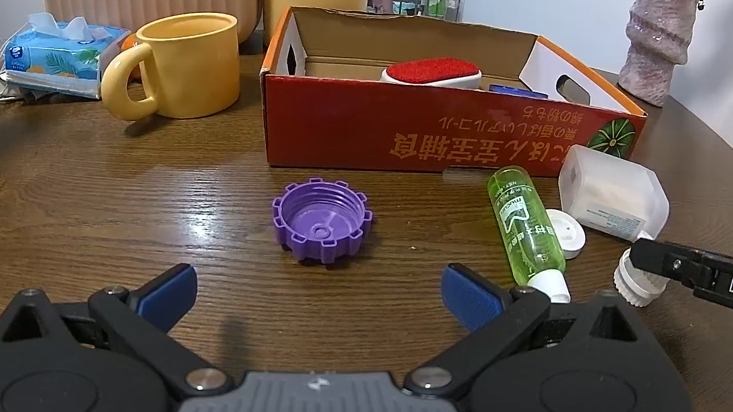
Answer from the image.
- need width of the purple cap at (323, 220)
(Unit: cm) Answer in JSON.
- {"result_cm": 5.2}
- Do you think the red cardboard box at (331, 113) or the white cap at (548, 280) is closer to the camera? Answer in JSON.
- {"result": "white cap"}
